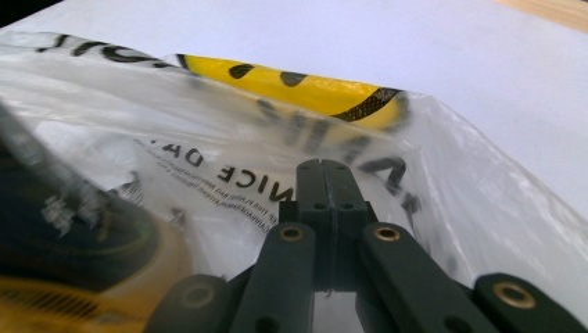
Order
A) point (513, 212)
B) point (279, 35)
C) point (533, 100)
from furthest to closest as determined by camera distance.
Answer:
point (279, 35), point (533, 100), point (513, 212)

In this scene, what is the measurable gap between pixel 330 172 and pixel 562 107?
0.516 feet

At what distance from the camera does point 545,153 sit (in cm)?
15.6

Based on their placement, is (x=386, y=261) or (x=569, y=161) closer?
(x=386, y=261)

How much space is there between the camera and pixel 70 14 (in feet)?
1.113

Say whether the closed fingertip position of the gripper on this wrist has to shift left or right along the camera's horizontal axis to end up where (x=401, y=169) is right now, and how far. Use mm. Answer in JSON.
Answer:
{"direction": "right", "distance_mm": 50}

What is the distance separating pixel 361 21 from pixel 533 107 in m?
0.136

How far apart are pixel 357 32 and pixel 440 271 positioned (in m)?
0.218

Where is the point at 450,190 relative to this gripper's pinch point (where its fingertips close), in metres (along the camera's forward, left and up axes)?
(0.042, -0.072, -0.006)

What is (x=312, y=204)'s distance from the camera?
3.24 inches

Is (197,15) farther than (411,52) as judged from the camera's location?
Yes

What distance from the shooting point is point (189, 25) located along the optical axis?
28.2 cm

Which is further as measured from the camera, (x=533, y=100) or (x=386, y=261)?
(x=533, y=100)

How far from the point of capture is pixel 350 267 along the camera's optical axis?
0.079 m

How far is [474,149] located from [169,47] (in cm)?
25.3

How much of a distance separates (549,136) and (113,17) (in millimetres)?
392

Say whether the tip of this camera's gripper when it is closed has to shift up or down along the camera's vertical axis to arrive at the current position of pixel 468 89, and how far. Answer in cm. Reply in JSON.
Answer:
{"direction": "up", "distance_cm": 5.4}

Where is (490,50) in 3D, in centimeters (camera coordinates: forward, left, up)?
(20.2, -13.3, 7.8)

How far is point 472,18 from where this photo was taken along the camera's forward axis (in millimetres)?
222

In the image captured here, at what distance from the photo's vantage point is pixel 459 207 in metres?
0.148

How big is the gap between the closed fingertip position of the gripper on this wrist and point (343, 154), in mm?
64

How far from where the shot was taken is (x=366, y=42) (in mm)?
227

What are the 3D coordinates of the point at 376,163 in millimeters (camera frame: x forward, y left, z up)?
(167, -46, 2)

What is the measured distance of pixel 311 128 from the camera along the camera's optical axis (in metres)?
0.176

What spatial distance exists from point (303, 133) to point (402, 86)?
0.252ft

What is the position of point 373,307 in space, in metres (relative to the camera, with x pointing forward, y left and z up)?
(0.067, -0.018, -0.031)

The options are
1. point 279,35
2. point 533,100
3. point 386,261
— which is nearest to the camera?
point 386,261
